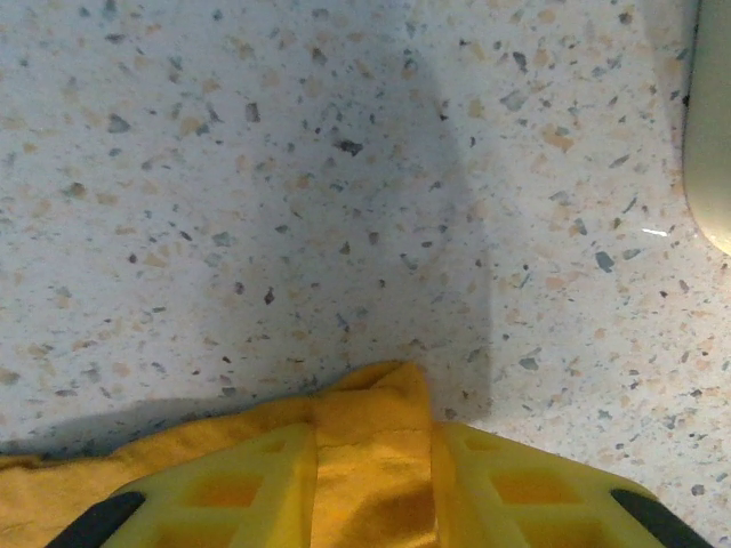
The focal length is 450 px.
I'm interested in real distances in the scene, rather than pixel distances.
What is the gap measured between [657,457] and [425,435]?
0.194ft

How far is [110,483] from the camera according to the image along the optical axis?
0.291ft

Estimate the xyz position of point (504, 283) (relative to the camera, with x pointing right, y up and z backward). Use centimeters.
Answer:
(2.8, -0.1, -9.1)

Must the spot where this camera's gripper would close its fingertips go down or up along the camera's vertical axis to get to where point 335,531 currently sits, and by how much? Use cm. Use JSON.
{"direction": "down", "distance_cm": 2.3}

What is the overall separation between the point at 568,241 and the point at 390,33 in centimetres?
5.3

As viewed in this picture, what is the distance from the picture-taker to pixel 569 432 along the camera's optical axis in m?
0.102

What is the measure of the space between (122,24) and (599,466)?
0.133 m

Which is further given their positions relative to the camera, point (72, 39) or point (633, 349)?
point (633, 349)

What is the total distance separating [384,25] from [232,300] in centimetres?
5.8

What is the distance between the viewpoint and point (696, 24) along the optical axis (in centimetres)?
8.3

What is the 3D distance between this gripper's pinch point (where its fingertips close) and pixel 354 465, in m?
0.007

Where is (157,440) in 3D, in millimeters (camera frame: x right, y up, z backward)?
(-42, -33, -89)

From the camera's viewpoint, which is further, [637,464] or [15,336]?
[637,464]

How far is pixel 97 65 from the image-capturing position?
76mm

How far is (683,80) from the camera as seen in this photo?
0.085 m

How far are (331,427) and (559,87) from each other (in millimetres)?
79

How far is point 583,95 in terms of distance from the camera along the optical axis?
84 mm

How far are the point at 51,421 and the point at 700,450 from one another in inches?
5.74

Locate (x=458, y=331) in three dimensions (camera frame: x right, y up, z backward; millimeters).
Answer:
(19, -11, -93)

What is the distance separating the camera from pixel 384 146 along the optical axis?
0.272ft

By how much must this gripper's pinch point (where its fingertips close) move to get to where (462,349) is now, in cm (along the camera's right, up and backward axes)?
(1.9, 2.0, -0.1)

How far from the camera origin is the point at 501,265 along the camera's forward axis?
9.0 cm

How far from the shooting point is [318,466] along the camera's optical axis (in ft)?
0.304

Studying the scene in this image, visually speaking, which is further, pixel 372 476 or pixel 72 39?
pixel 372 476

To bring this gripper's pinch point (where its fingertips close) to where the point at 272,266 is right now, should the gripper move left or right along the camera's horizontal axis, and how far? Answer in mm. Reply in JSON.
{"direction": "left", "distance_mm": 20}
